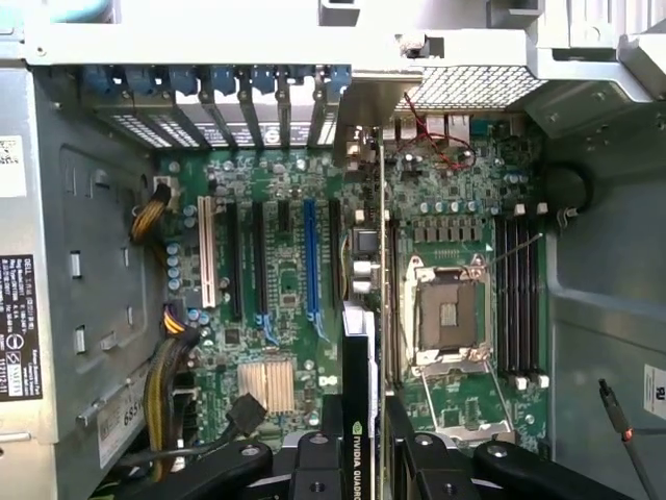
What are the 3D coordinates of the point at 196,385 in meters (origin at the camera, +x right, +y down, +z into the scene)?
(-0.110, 0.106, 0.331)

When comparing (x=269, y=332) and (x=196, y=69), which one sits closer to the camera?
(x=196, y=69)

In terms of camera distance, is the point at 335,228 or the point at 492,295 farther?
the point at 492,295

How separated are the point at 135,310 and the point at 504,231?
0.978 feet

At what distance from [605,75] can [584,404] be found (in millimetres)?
242

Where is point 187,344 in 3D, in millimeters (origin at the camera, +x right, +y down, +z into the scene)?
(-93, 57, 262)

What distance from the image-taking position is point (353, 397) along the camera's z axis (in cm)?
12.3

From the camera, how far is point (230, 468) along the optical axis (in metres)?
0.09

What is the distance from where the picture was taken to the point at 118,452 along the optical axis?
24.6 centimetres

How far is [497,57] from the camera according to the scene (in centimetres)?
19.2

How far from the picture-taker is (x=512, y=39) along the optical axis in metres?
0.19

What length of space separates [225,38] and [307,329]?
8.93 inches

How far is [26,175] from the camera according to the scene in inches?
6.92

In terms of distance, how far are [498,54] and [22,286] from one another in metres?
0.24

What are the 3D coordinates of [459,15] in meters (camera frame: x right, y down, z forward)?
(0.113, -0.213, 0.360)

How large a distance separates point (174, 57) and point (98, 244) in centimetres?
11.5

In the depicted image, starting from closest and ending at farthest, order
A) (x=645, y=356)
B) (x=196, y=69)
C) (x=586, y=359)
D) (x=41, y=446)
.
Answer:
(x=41, y=446)
(x=196, y=69)
(x=645, y=356)
(x=586, y=359)

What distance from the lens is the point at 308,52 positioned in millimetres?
183

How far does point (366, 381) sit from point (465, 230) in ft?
0.82

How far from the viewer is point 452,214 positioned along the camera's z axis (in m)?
0.35

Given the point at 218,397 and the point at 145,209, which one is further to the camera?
the point at 218,397

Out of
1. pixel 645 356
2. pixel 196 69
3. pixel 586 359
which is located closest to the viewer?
pixel 196 69

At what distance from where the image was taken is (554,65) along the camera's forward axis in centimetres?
21.0
